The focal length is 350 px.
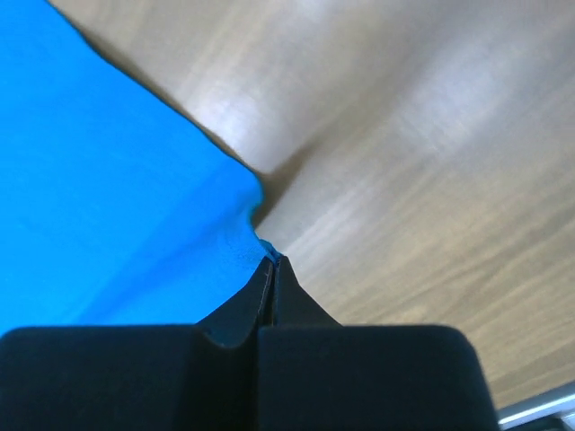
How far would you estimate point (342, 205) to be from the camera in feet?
0.67

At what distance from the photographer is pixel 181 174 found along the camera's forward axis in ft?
0.69

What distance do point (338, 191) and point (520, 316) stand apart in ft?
0.47

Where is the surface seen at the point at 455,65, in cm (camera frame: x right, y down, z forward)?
(7.6, -7.0, 16.1)

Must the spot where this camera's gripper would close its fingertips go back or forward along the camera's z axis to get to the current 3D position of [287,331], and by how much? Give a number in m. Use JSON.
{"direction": "back", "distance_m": 0.115}

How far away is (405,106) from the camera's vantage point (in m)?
0.17

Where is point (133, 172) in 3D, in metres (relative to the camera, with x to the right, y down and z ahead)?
(-0.095, -0.027, 0.213)

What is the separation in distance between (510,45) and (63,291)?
33.1 centimetres

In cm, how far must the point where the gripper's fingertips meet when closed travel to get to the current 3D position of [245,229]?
6.0

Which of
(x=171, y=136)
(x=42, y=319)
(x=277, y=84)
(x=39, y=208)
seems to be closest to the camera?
(x=277, y=84)

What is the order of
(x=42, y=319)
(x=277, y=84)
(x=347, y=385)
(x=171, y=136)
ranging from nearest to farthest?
(x=347, y=385) → (x=277, y=84) → (x=171, y=136) → (x=42, y=319)

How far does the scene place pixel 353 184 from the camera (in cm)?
19.7

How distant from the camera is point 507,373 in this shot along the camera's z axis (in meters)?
0.25

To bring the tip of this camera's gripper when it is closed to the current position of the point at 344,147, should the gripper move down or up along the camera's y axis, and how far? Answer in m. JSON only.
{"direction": "up", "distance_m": 0.057}

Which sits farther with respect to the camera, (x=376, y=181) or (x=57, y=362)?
(x=376, y=181)

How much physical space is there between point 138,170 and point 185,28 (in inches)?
3.38

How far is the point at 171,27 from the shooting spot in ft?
0.56

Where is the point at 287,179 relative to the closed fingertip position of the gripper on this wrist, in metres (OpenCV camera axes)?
(0.004, -0.041, 0.052)

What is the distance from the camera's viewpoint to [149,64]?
182mm

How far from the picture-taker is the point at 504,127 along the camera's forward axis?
6.71 inches

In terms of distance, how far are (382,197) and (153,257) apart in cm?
15.7

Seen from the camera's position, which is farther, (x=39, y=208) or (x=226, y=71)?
(x=39, y=208)

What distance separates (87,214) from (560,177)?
27.9cm

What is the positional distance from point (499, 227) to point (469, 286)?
4.4cm

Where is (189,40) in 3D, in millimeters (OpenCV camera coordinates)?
(-50, -87, 173)

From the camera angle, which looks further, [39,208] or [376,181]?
[39,208]

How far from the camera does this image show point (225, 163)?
0.20m
